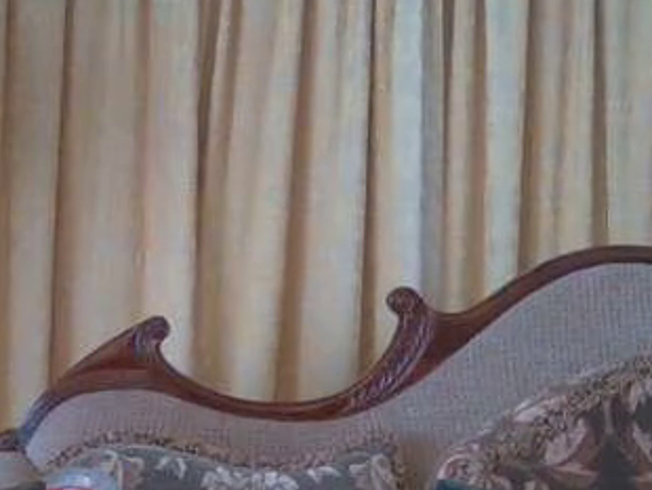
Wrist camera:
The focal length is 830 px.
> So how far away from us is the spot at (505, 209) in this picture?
2.49 metres
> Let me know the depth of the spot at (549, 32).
2.56 metres
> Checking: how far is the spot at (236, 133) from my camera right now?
2.40 metres
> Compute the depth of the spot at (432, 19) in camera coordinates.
2.46 metres
